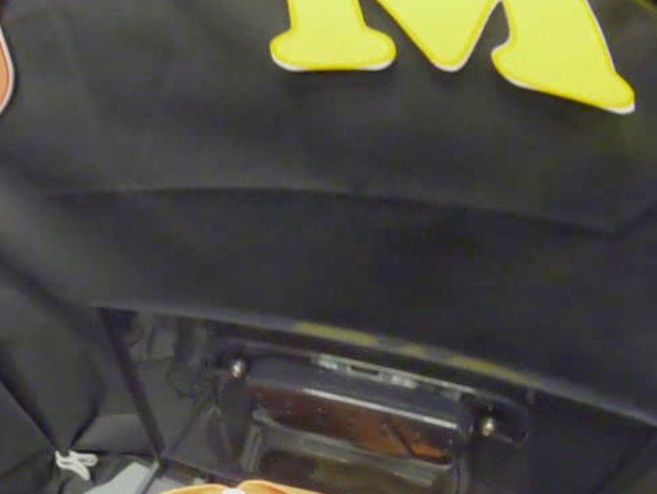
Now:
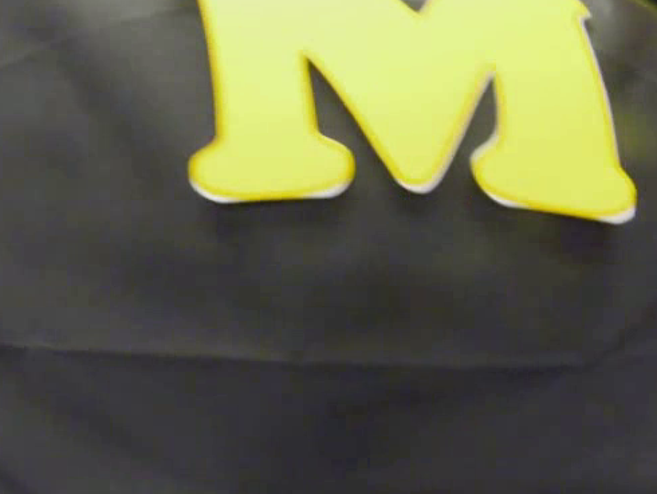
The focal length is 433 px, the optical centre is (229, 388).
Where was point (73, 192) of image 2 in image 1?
[169, 67]
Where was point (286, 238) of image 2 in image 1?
[347, 100]
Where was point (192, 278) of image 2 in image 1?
[273, 128]
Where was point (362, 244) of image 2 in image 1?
[407, 108]
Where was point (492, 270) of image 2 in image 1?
[511, 136]
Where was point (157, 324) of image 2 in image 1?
[244, 164]
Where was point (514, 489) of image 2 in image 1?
[541, 325]
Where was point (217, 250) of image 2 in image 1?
[294, 106]
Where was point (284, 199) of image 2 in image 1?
[346, 69]
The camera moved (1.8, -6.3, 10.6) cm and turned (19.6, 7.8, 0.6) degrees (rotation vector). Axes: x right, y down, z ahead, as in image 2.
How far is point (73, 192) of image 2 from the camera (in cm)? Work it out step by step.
Same point in image 1: (169, 67)
Lens distortion: too large to triangulate
Depth by eye ≈ 32.8 cm
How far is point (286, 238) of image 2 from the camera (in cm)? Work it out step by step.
Same point in image 1: (347, 100)
Lens distortion: too large to triangulate
Depth by eye ≈ 32.0 cm
